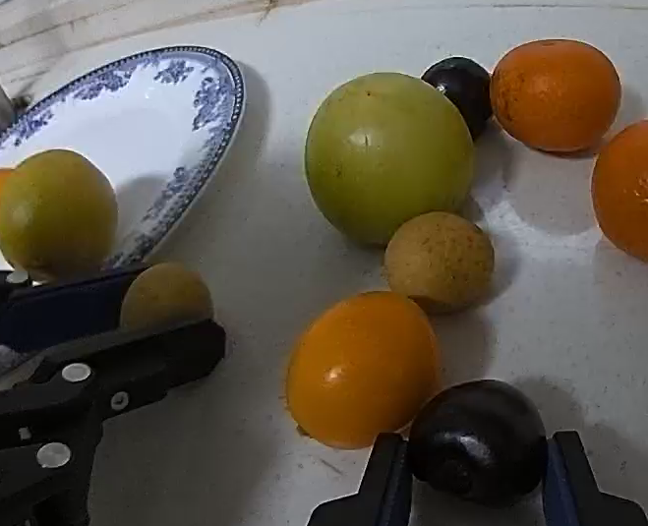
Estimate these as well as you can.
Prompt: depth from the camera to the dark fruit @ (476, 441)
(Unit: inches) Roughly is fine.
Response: 4 inches.

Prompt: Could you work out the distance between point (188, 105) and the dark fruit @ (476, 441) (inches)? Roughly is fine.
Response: 9 inches.

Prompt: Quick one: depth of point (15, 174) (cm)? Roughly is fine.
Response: 20 centimetres.

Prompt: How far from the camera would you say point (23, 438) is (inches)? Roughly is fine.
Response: 4 inches.

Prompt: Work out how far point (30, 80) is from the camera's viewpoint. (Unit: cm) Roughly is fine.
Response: 45 centimetres.

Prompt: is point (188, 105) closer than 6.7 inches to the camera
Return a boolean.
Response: False

